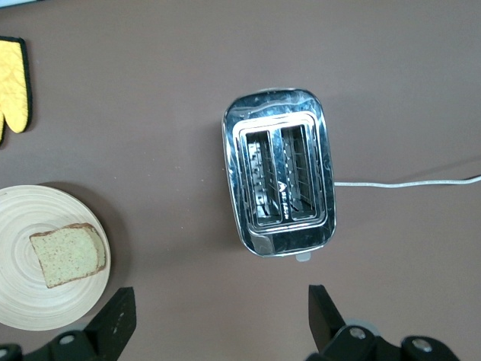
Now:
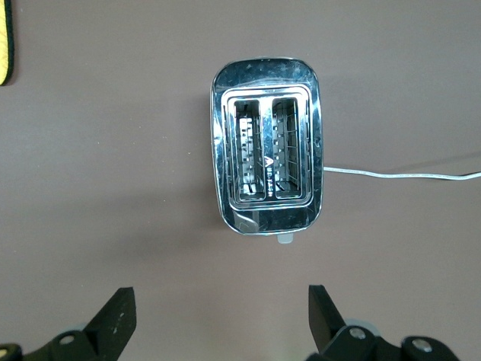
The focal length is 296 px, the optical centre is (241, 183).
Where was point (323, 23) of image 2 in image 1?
[319, 47]
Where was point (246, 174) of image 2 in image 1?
[260, 197]
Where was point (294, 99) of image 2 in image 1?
[301, 125]
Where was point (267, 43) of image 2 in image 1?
[268, 70]
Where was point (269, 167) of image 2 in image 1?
[283, 191]
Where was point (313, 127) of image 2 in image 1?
[321, 150]
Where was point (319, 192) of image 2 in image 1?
[332, 210]
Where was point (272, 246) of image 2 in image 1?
[291, 264]
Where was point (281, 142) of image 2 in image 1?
[291, 163]
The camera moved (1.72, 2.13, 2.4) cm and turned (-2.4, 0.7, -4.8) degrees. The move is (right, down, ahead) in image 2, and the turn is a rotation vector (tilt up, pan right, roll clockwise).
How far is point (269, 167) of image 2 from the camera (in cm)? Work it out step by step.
In image 1: (283, 191)
Lens distortion: small
Without the rotation = (283, 191) rotated by (2.4, -0.7, 4.8) degrees = (279, 182)
Shift in y = 182 - 167 = 15 px
Pixels from centre = 182 - 183 = -1 px
Depth = (focal length × move down - pixels from centre × move ahead) / shift = (296 × 2.13 - (-1) × 2.4) / 15 = (630.48 - (-2.4)) / 15 = 632.88 / 15 = 42.2 cm
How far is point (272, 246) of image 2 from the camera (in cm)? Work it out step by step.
In image 1: (291, 264)
Lens distortion: small
Without the rotation = (291, 264) rotated by (2.4, -0.7, 4.8) degrees = (280, 254)
Shift in x = 280 - 272 = 8 px, too small to triangulate
Depth by eye ≈ 61.7 cm
